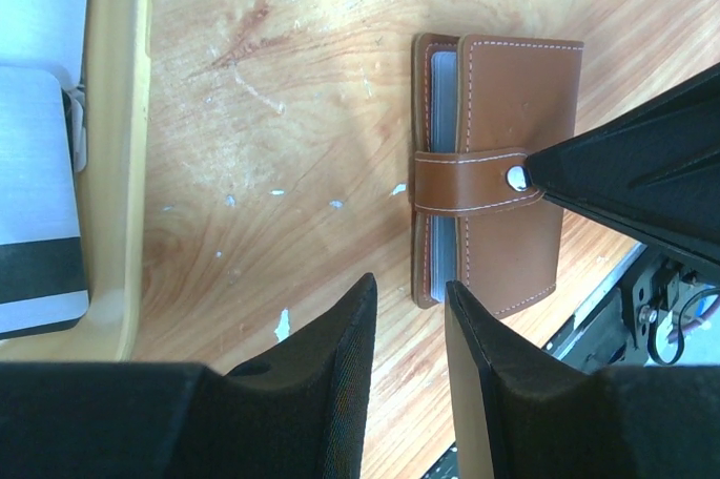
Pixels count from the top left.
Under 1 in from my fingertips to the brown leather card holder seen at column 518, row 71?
No.
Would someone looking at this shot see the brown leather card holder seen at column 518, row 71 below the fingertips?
No.
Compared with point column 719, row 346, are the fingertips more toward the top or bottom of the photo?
Top.
